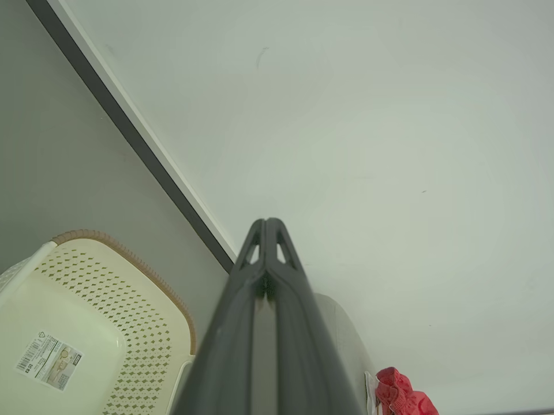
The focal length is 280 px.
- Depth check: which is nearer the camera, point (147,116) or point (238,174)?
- Point (147,116).
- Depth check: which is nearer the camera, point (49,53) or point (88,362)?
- Point (88,362).
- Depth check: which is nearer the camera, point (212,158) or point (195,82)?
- Point (195,82).
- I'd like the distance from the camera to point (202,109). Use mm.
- 558 millimeters.
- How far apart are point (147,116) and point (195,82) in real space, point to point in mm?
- 142 millimeters.
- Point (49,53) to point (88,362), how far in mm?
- 554 millimeters.
